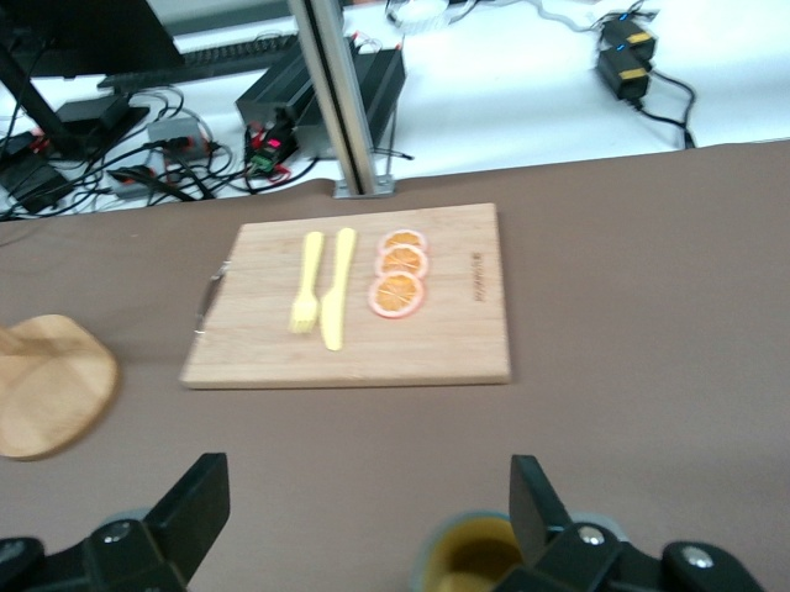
Query: What's the z-distance of the wooden cutting board near 451,342 from the camera? A rough figure will do.
Result: It's roughly 0.46 m from the lens.
Query: gripper to the wooden cutting board near 451,342: go left or go right?
Result: Easy: right.
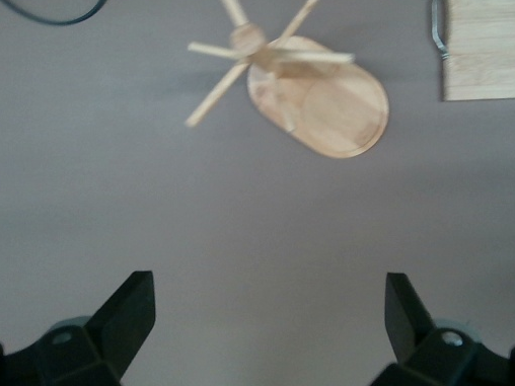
Query: What's the z-distance of the wooden mug tree near 312,89 from the camera? A rough figure will do.
Result: It's roughly 0.58 m from the lens.
Query: gripper to the wooden mug tree near 312,89: go left or go right?
Result: Easy: right.
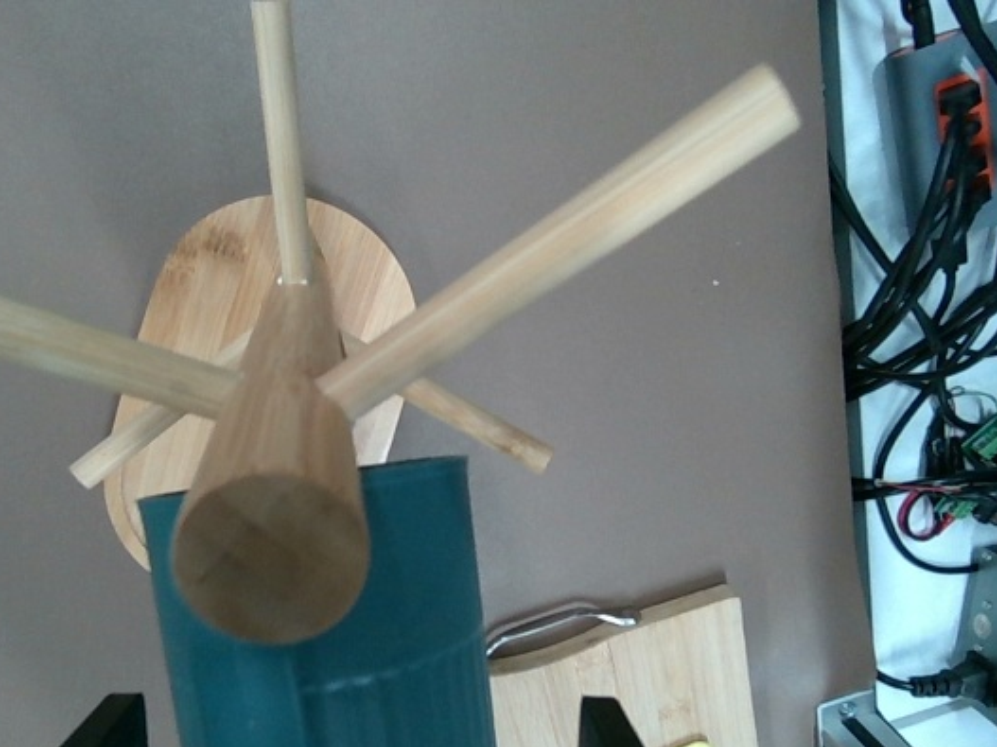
Query: What's the z-distance of the wooden mug tree near 271,556 from the camera? A rough figure will do.
Result: It's roughly 0.09 m from the lens.
Query: gripper to the wooden cutting board near 674,670: go left or go right?
Result: Easy: right.
